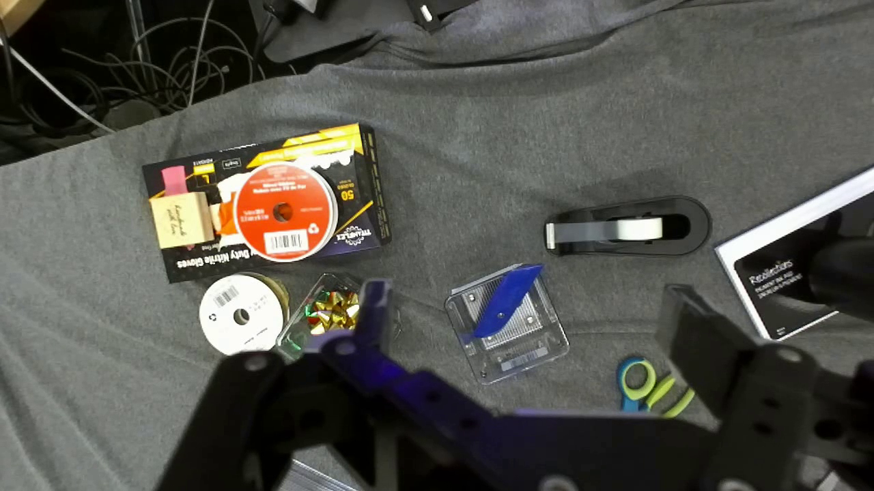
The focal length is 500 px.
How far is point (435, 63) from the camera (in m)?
0.561
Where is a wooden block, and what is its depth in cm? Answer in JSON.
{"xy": [180, 210], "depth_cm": 51.2}
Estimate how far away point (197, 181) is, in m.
0.528
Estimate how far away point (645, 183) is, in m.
0.562
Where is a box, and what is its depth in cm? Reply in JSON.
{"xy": [335, 149], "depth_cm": 51.6}
